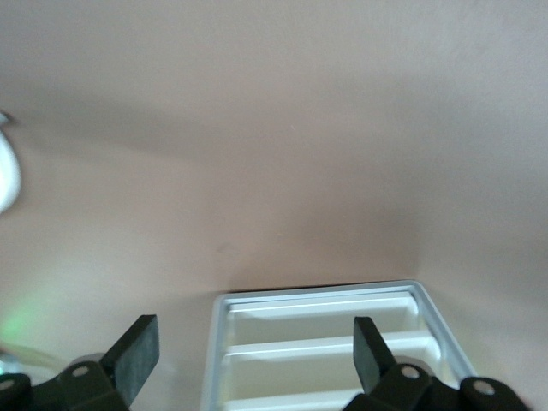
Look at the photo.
Which one is closer up, the surface at 12,163 or the surface at 288,33?
the surface at 288,33

Estimate the distance from the camera to the surface at 68,96.
around 32.0 cm

Depth to the surface at 452,296, please.
around 49.3 cm

Check which of the surface at 217,183 and the surface at 206,19 is farther from the camera.
the surface at 217,183

what depth is the surface at 506,149 at
around 36.7 cm

